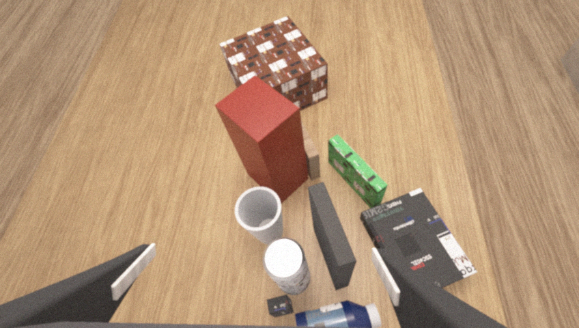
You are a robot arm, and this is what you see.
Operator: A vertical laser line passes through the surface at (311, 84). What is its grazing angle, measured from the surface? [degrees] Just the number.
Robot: 0
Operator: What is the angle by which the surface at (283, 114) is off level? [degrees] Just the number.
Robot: 0
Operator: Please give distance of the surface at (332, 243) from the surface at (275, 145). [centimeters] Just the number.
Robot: 15
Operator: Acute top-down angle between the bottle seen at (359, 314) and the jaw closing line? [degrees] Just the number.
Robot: 14
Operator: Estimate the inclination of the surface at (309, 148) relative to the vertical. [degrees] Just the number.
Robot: 89
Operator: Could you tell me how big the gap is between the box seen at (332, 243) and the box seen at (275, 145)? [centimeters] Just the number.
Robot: 7
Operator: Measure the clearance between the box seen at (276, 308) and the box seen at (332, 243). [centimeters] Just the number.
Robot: 7
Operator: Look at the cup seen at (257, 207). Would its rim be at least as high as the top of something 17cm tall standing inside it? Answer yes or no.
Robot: no
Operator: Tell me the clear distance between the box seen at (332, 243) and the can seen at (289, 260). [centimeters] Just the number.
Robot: 3
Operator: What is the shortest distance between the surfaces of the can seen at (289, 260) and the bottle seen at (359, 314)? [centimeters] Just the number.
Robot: 3
